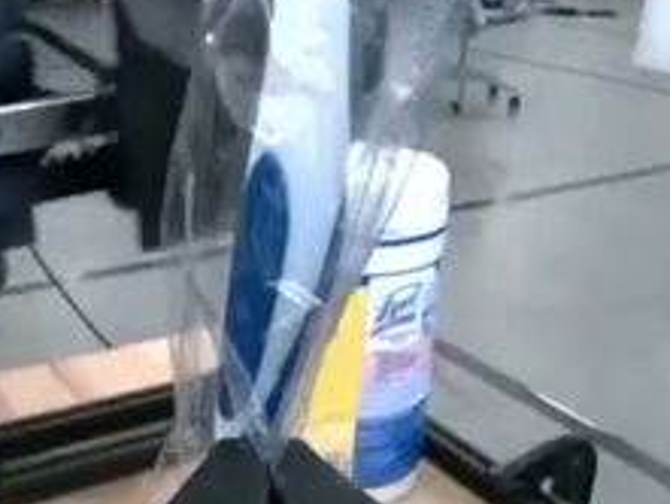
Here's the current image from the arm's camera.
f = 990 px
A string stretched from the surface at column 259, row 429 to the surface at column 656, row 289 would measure 3.43 m.
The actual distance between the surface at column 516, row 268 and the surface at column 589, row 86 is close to 2.95 m.
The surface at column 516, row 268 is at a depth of 3.47 m.
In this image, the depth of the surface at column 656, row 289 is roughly 3.38 m.
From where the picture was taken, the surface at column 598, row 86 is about 6.12 m away.
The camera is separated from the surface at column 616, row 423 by 2.56 m.
